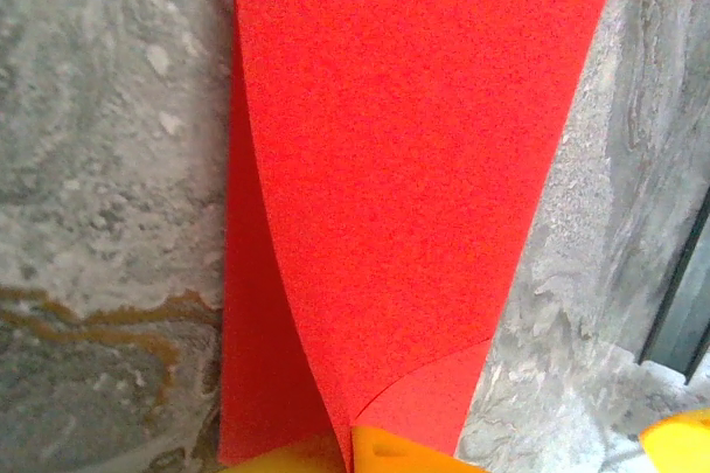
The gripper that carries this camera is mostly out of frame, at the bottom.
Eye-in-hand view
how much left or right till im lined up with the red paper at (406, 174)
Reply in plain English.
The sideways correction needed to align the end effector with the red paper at (406, 174) is 0.4 in to the right.
The red paper at (406, 174): how far above or below the gripper axis, as the wrist camera sees it? Reply in plain English.
On the wrist cam picture, the red paper at (406, 174) is away from where the fingers aim, vertically, by 2.0 in up.
